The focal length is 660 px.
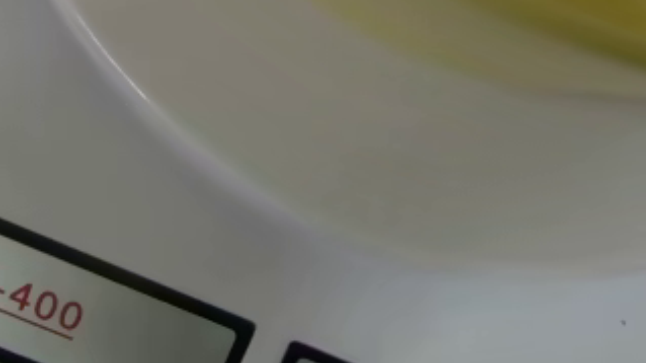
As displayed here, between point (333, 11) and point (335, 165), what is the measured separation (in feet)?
0.062

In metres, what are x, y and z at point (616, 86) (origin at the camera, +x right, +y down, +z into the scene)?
(0.038, -0.012, 0.086)

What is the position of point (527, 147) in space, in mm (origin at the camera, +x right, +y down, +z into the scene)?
(25, -4, 83)

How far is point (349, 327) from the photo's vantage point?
93 mm

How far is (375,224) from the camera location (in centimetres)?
8.3

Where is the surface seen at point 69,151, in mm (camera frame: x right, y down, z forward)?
(-35, -4, 90)

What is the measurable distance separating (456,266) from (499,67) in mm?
25

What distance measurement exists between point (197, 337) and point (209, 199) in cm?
2.0

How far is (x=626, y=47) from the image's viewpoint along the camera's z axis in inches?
3.34

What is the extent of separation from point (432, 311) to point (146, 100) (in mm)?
49

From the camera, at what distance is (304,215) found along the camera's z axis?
83 mm

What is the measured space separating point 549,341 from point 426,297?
2.0 centimetres

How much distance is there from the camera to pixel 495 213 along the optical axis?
8.3 centimetres

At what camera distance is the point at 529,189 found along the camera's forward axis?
83mm

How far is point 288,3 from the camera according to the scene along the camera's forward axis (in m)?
0.083

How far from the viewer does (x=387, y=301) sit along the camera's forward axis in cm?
9.3

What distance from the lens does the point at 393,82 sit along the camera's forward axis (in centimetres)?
8.2
